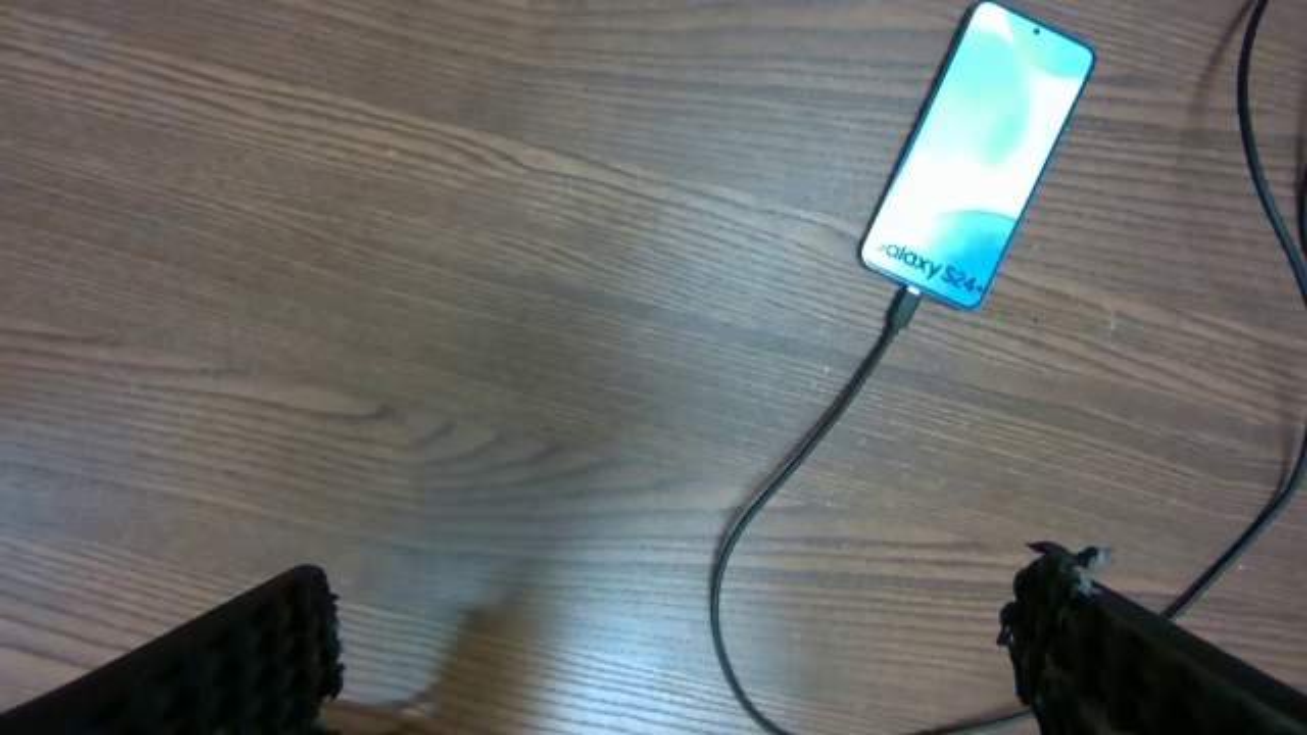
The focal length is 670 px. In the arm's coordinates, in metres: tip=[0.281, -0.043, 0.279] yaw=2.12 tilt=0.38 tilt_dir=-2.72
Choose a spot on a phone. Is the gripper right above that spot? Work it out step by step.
Phone: at (1018, 68)
Going straight down, the gripper lands at: (628, 386)
Offset right in the picture ≈ 0.211 m
Offset up in the picture ≈ 0.179 m
Picture right, in the arm's axes = (cos(yaw), sin(yaw)) = (cos(2.12), sin(2.12)) = (-0.522, 0.853)
Picture up, in the arm's axes = (-sin(yaw), cos(yaw)) = (-0.853, -0.522)
Move = offset right * picture right + offset up * picture up = 0.211 * (-0.522, 0.853) + 0.179 * (-0.853, -0.522) = (-0.263, 0.087) m
New position = tip + move = (0.281, -0.043) + (-0.263, 0.087) = (0.018, 0.044) m
Length of the move = sqrt((-0.263)^2 + 0.087^2) = 0.277 m
Lined up (within 0.02 m)? 0.277 >= 0.02, so no
